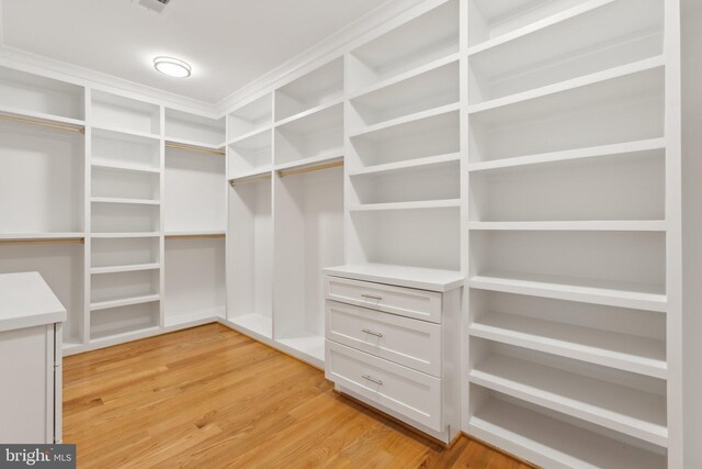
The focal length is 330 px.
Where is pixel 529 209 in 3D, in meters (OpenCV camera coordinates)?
(1.00, -0.14, 1.85)

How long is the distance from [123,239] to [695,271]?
4.27 metres

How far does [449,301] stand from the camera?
5.60 feet

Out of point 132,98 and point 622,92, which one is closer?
point 622,92

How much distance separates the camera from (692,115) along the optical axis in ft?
4.70

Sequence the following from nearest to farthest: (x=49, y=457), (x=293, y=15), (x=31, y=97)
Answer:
(x=49, y=457) → (x=293, y=15) → (x=31, y=97)

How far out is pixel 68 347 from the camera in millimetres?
2883

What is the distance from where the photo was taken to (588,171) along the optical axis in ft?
5.47

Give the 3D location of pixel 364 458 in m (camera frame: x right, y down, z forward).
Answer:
(0.07, 1.10, 1.62)

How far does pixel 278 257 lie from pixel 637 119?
262 cm

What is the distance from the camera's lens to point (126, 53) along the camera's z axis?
2.65 m

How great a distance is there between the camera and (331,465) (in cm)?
158

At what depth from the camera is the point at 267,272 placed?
3707 millimetres

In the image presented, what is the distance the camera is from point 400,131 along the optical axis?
7.35 feet

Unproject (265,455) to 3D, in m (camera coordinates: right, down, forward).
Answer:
(-0.43, 1.10, 1.65)

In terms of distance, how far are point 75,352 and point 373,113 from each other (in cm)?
327

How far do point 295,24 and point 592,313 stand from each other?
2.54m

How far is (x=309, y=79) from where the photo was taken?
2789mm

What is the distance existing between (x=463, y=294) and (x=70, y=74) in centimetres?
364

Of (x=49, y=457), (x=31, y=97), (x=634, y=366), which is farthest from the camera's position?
(x=31, y=97)

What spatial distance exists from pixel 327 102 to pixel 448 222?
4.75 feet

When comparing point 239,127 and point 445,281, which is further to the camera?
point 239,127

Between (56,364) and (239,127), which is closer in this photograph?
(56,364)
